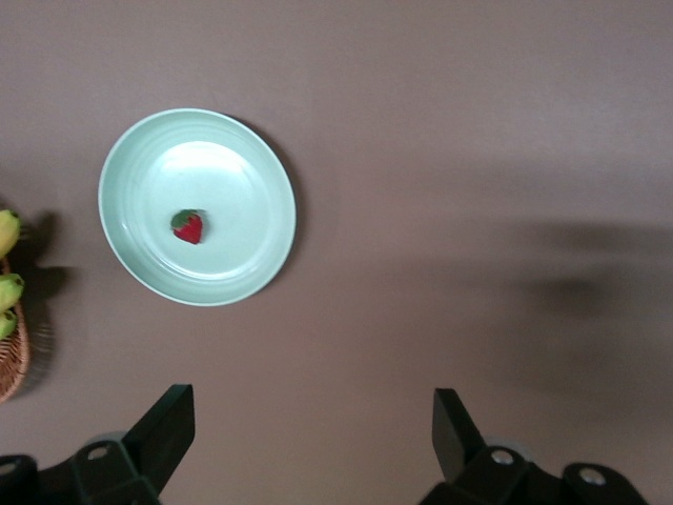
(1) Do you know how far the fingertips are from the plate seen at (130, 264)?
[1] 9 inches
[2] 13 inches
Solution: 2
